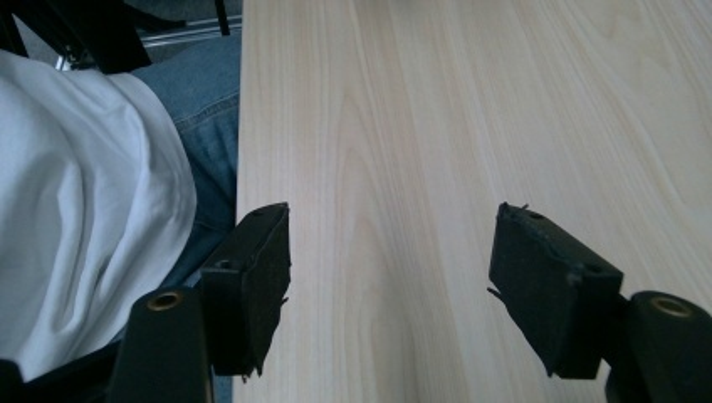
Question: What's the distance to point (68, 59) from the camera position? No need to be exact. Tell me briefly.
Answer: 113 centimetres, roughly.

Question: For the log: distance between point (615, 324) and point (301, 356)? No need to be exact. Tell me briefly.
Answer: It's about 14 centimetres.

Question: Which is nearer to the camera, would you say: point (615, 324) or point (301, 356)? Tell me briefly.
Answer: Point (615, 324), I think.

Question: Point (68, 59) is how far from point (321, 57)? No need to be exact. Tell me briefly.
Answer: About 129 centimetres apart.

